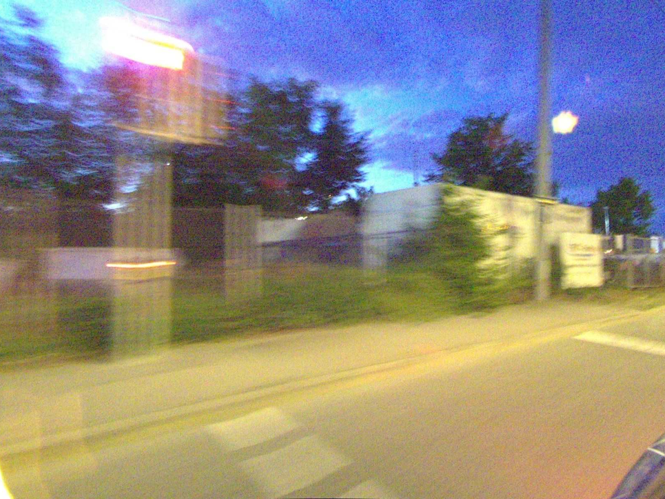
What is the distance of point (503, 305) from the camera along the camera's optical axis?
863 cm

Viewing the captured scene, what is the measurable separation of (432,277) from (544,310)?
2604 millimetres

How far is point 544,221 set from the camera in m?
10.2

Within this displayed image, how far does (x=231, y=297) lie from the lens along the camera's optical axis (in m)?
6.16

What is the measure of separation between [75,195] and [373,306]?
11.6m

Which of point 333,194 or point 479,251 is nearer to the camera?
point 479,251

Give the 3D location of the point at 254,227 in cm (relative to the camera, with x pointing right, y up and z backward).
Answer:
(-328, 89, -1745)

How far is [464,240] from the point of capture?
29.4 feet

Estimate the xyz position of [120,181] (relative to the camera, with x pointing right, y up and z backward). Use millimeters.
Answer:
(-8448, 2586, -16358)

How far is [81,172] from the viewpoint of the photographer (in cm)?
1318

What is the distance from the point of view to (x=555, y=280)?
11.5 metres

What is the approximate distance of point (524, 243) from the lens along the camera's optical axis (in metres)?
11.4

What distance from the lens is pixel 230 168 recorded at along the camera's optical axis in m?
15.6

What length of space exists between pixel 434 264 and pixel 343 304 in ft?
9.00

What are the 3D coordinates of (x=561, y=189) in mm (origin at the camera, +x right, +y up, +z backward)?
(19419, 4875, -35137)

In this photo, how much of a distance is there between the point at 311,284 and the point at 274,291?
82 centimetres

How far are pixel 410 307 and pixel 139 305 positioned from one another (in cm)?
458

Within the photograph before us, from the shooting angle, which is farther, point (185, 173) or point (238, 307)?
point (185, 173)

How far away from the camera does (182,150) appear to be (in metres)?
16.1

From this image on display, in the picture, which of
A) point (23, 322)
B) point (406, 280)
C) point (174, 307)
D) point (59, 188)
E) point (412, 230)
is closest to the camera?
point (23, 322)

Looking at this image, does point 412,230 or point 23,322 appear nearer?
point 23,322

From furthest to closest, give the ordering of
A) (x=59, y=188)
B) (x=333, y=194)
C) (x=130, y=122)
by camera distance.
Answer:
(x=333, y=194)
(x=59, y=188)
(x=130, y=122)

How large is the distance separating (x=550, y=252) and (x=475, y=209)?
4.34 metres
